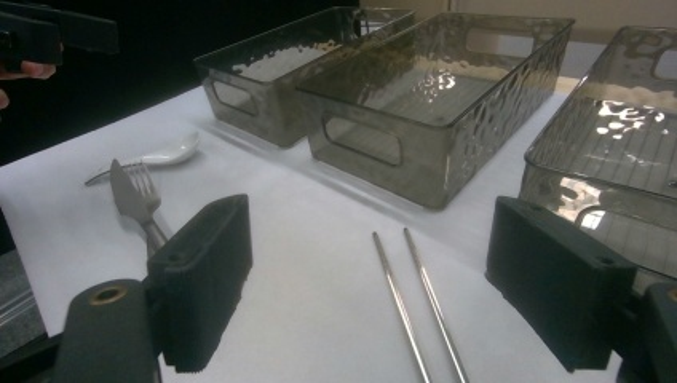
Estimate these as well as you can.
With the gripper opened to 4.5 inches, will the tray at (419, 106) fit between the fingers?
1. No
2. Yes
Answer: 1
Can you tell me whether the rod at (454, 355) or the tray at (419, 106) is closer to the camera?
1. the tray
2. the rod
Answer: 2
Which is nearest the camera out of the white spoon and the knife?
1. the white spoon
2. the knife
Answer: 2
